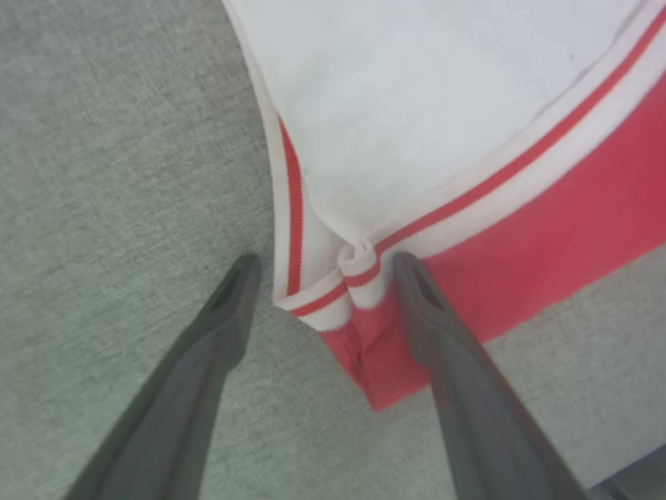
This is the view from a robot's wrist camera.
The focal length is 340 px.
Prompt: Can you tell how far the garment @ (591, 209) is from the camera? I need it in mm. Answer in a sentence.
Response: The garment @ (591, 209) lies at roughly 101 mm from the camera.

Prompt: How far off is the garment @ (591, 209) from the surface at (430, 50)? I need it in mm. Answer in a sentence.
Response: The estimated distance from the garment @ (591, 209) to the surface at (430, 50) is 70 mm.

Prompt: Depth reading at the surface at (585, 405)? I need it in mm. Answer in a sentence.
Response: The surface at (585, 405) is at a depth of 133 mm.

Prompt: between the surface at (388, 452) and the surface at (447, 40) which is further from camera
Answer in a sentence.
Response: When the surface at (388, 452) and the surface at (447, 40) are compared by camera distance, the farther is the surface at (388, 452).

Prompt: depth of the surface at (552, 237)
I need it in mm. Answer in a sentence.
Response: Along the camera's viewing axis, the surface at (552, 237) is 103 mm out.

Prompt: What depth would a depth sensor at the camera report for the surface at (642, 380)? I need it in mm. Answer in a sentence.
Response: Relative to the camera, the surface at (642, 380) sits at a depth of 133 mm.

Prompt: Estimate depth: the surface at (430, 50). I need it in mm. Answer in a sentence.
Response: Relative to the camera, the surface at (430, 50) sits at a depth of 85 mm.

